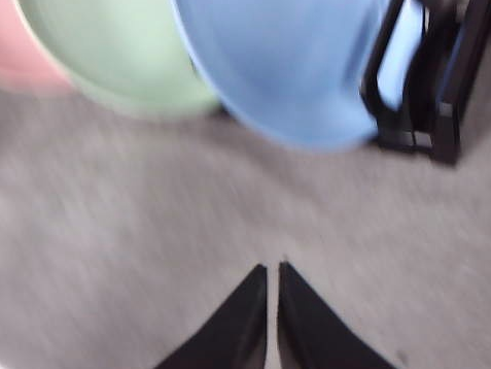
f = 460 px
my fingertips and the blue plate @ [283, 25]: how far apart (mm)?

223 millimeters

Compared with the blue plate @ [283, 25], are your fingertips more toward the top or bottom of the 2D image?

bottom

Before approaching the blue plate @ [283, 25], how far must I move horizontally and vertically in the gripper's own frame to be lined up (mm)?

right: 8 millimeters; up: 49 millimeters

